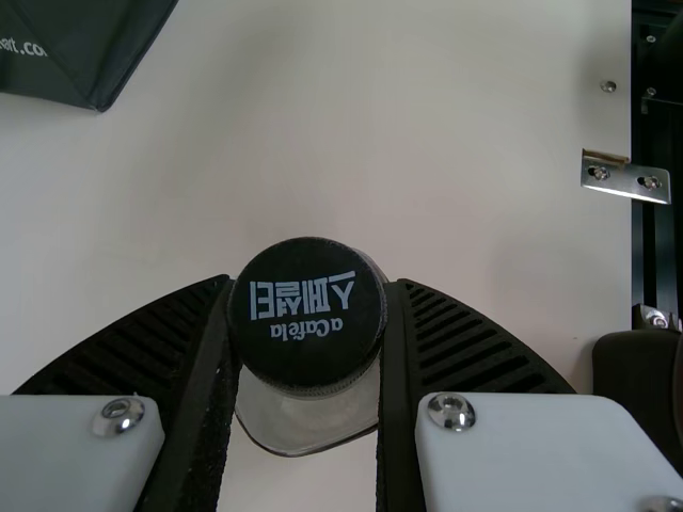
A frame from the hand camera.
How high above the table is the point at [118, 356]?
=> 0.20 m
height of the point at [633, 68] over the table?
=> 0.00 m
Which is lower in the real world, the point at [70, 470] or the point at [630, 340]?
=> the point at [630, 340]
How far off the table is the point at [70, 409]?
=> 0.22 m
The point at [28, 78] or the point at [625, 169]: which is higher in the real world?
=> the point at [28, 78]
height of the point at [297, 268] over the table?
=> 0.19 m
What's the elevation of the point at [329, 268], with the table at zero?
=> 0.19 m
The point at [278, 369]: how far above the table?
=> 0.19 m
